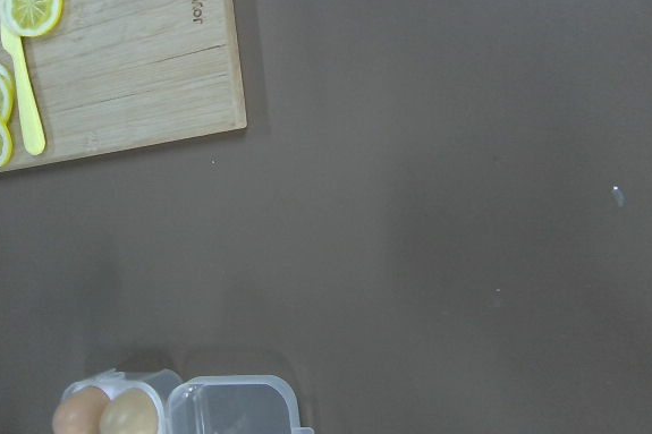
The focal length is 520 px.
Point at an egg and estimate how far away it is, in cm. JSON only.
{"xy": [78, 414], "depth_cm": 40.1}
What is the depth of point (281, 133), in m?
0.406
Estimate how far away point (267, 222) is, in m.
0.410
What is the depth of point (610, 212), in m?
0.326
